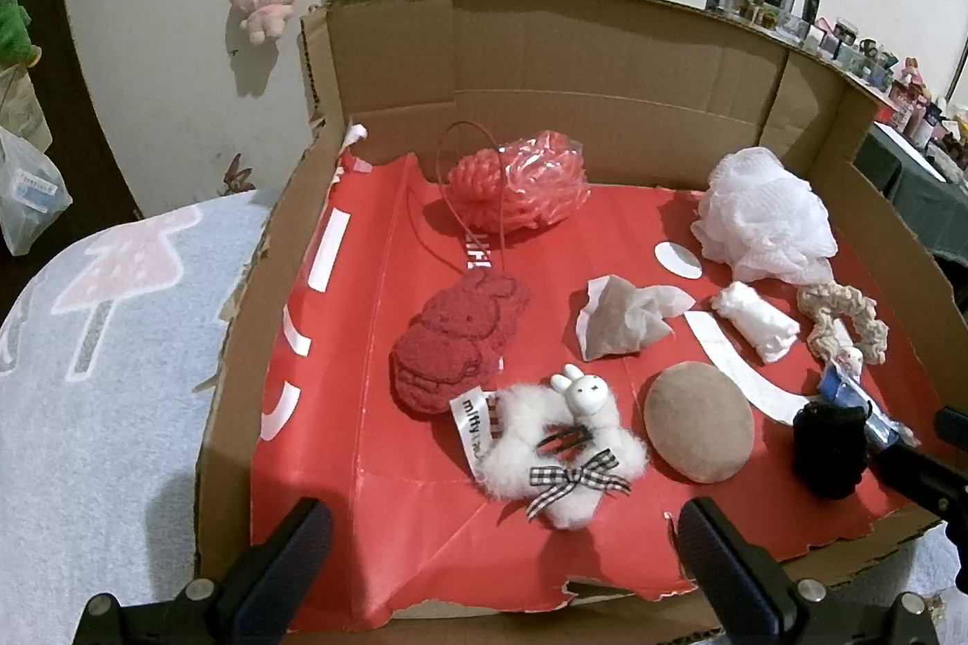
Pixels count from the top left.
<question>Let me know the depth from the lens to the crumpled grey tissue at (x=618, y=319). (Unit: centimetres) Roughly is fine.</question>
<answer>approximately 17 cm</answer>
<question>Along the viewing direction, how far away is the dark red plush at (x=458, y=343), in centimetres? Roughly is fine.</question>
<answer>approximately 16 cm</answer>
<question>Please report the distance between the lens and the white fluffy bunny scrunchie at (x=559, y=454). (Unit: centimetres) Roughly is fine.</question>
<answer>approximately 15 cm</answer>
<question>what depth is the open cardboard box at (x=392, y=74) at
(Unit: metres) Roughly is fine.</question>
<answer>approximately 0.19 m</answer>
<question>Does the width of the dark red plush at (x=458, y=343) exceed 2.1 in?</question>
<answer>no</answer>
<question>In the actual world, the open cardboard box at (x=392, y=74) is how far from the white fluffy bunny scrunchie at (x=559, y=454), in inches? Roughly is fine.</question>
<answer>approximately 9 in</answer>
